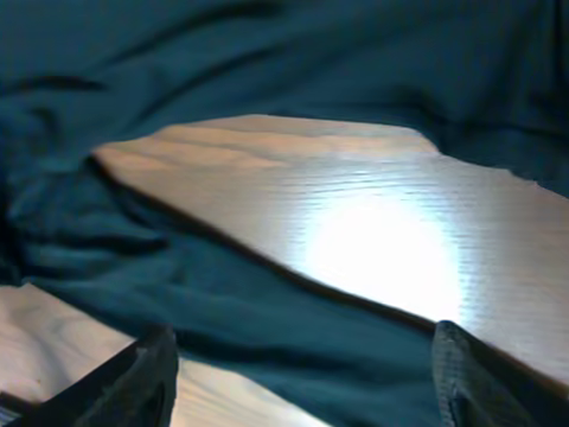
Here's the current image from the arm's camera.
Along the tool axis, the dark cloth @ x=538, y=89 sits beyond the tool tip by 14.9 cm.
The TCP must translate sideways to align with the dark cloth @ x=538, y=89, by 13.0 cm right.
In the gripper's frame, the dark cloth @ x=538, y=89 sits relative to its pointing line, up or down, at 4.5 cm up.
